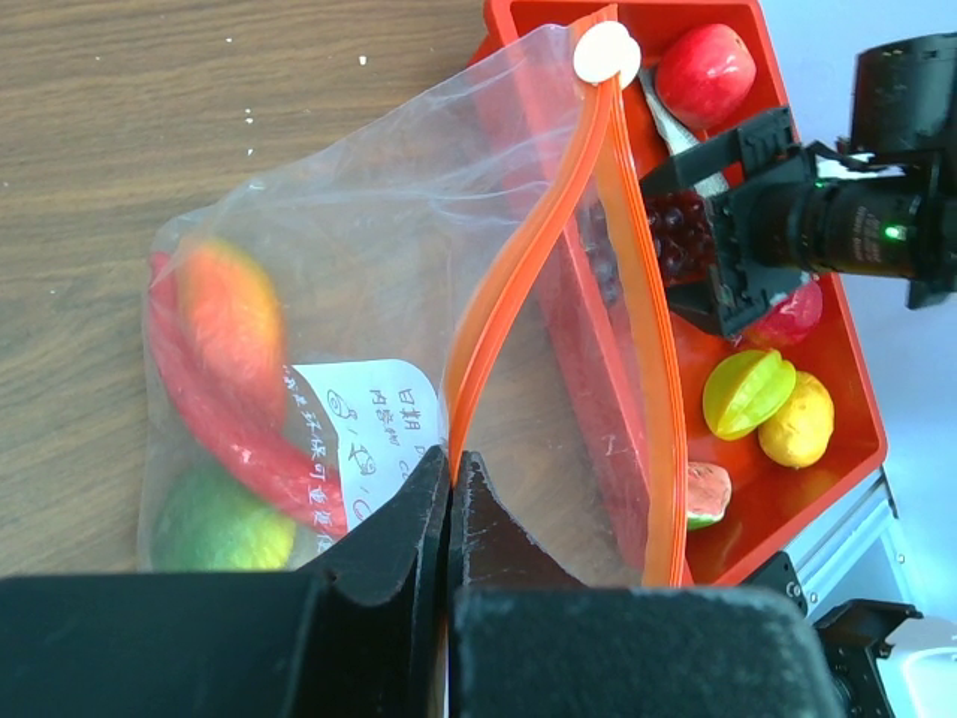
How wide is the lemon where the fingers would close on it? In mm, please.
52 mm

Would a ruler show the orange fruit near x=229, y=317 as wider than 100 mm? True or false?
False

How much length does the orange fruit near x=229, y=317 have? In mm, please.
89 mm

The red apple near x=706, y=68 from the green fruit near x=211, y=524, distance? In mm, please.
494 mm

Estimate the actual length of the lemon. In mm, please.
83 mm

